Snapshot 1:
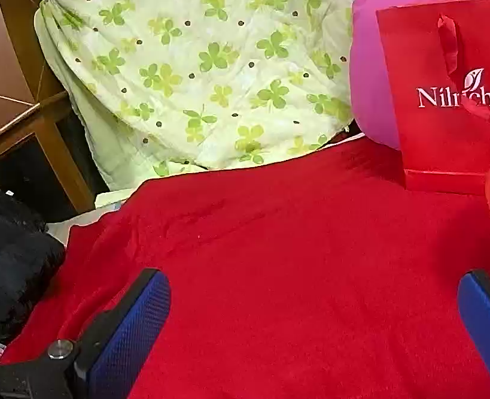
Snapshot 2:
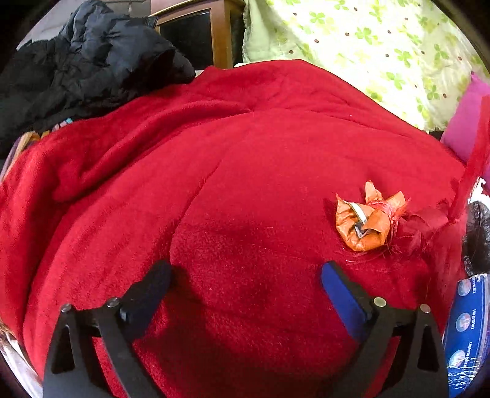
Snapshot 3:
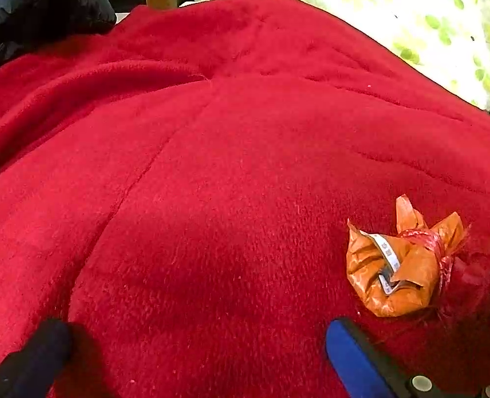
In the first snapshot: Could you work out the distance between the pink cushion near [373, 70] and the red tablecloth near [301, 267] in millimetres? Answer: about 461 mm
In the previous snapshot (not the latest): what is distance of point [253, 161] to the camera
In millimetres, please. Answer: about 185 mm
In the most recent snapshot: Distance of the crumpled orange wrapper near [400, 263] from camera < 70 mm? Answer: no
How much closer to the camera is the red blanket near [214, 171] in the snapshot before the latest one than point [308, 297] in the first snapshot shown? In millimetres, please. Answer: 367 mm
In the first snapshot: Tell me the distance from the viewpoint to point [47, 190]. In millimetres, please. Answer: about 1166 mm
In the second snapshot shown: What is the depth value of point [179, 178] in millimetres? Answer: about 169 mm
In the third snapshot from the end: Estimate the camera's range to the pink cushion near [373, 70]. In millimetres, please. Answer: about 742 mm
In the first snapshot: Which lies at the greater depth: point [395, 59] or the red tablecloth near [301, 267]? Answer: the red tablecloth near [301, 267]
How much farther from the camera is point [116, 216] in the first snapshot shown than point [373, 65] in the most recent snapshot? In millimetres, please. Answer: 488 mm
